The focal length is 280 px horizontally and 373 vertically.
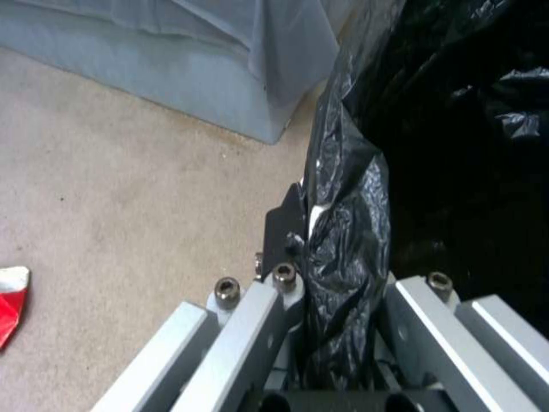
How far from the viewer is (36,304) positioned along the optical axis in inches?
19.99

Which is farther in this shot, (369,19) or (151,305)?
(151,305)

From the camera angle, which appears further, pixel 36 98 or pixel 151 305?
pixel 36 98

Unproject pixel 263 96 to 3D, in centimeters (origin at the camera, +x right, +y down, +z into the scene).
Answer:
(-1.8, -16.1, 53.0)

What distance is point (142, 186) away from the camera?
0.613 meters

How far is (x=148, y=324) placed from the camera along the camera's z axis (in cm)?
45.9

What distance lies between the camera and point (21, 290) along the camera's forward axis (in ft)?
1.657

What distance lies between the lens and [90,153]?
69.2 centimetres

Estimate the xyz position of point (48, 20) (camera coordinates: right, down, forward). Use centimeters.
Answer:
(-61.3, -38.7, 75.5)

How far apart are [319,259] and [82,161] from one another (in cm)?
75.8

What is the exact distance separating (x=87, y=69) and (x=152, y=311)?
655 millimetres

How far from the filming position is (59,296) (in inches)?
20.04

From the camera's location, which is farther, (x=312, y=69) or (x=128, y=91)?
(x=128, y=91)

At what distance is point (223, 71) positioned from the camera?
0.546 metres

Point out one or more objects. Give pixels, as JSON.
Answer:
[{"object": "crinkled black bag liner", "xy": [349, 230]}]

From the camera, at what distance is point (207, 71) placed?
0.565 metres

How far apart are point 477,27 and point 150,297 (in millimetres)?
500

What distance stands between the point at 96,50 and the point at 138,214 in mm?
401
